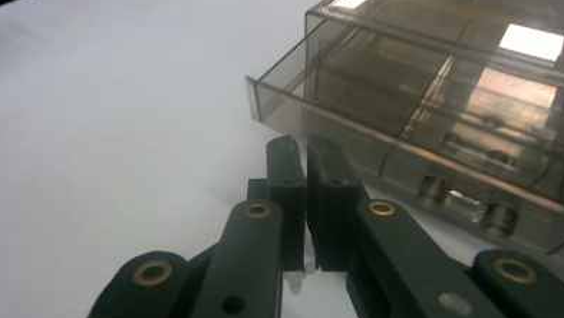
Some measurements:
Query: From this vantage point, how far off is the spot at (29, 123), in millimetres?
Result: roughly 289 millimetres
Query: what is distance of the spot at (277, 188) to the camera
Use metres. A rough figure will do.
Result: roughly 0.08 metres
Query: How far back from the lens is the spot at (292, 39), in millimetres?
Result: roughly 364 millimetres
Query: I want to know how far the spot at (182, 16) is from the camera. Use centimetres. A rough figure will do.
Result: roughly 41 centimetres
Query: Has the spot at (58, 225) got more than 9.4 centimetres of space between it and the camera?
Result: yes
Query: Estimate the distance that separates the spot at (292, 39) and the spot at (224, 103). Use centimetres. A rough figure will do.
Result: roughly 13 centimetres
